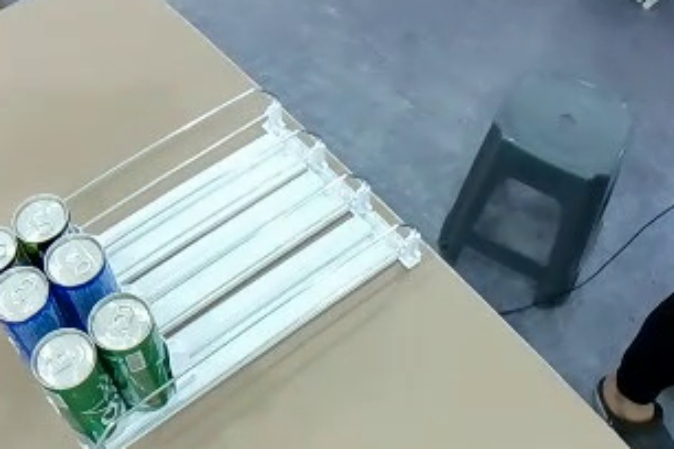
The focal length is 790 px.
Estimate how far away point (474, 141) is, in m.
2.015
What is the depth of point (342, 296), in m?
0.774
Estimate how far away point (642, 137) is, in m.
2.046
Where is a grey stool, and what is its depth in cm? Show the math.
Pixel: (558, 135)
Endpoints: (479, 154), (602, 213)
Span in pixels = sqrt((602 - 479)**2 + (213 - 154)**2) = 136 px
Physical span ~ 27.9 cm
Distance from the camera = focal length * physical span / span in pixels = 790 * 27.9 / 136 = 162.1 cm
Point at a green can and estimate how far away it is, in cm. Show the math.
Pixel: (133, 346)
Endpoints: (106, 365), (161, 338)
Span in pixels = sqrt((161 - 106)**2 + (365 - 338)**2) = 61 px
Physical span ~ 4.9 cm
Distance from the camera = focal length * physical span / span in pixels = 790 * 4.9 / 61 = 63.5 cm
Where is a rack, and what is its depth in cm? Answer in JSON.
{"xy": [265, 234], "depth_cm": 80.5}
